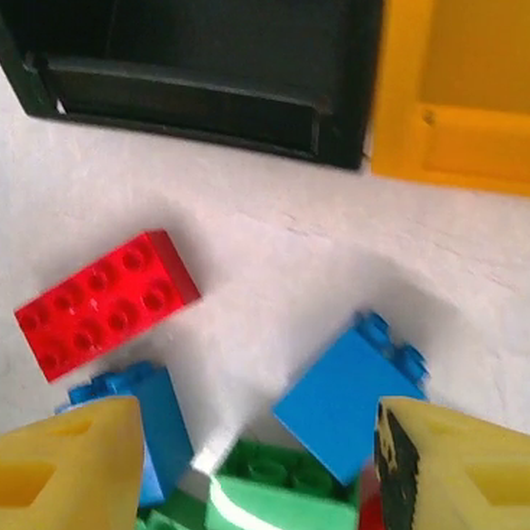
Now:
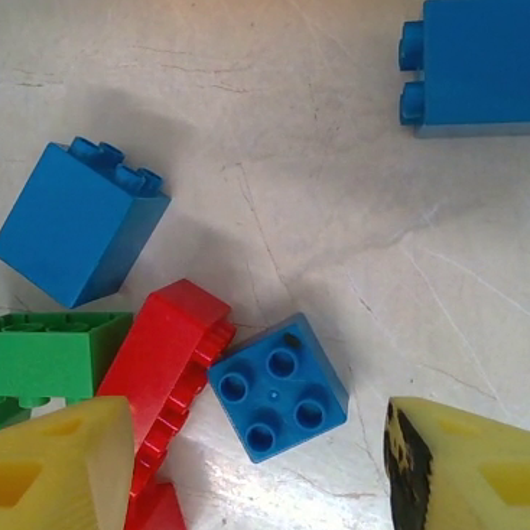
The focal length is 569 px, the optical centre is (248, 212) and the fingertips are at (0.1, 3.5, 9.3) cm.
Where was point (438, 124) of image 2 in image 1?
out of view
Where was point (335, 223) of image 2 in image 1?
out of view
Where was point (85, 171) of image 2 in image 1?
[377, 357]
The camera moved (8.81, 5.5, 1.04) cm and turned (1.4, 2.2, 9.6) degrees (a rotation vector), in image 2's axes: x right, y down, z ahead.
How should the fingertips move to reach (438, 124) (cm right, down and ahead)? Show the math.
Same point in image 1: out of view, so can't triangulate
Depth ≈ 14.2 cm
Right of the camera = (x − centre x) × depth / focal length = (438 − 248) × 14.2 / 569 = 4.7 cm
Down from the camera = (y − centre y) × depth / focal length = (124 − 212) × 14.2 / 569 = -2.2 cm
From the fingertips = (right, down, depth) − fingertips = (4.7, -2.2, 14.2) − (0.1, 3.5, 9.3) = (4.6, -5.7, 4.9) cm
Between the fingers? no
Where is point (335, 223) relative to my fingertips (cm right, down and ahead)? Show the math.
Same point in image 1: out of view, so can't triangulate
Depth ≈ 17.9 cm
Right of the camera = (x − centre x) × depth / focal length = (335 − 248) × 17.9 / 569 = 2.7 cm
Down from the camera = (y − centre y) × depth / focal length = (223 − 212) × 17.9 / 569 = 0.3 cm
From the fingertips = (right, down, depth) − fingertips = (2.7, 0.3, 17.9) − (0.1, 3.5, 9.3) = (2.6, -3.2, 8.6) cm
Between the fingers? no
